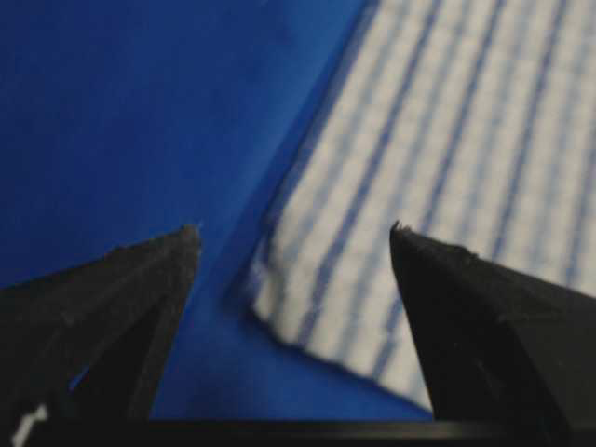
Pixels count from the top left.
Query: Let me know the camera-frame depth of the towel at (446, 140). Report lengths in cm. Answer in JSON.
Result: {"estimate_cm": 24.0}
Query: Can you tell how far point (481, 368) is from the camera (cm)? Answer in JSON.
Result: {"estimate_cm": 12.8}
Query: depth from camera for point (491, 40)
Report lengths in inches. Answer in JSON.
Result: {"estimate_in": 10.3}
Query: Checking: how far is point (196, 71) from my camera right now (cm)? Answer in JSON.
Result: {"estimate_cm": 25.8}
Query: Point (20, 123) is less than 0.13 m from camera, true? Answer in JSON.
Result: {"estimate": false}
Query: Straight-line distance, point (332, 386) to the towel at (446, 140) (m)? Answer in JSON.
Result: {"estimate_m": 0.109}
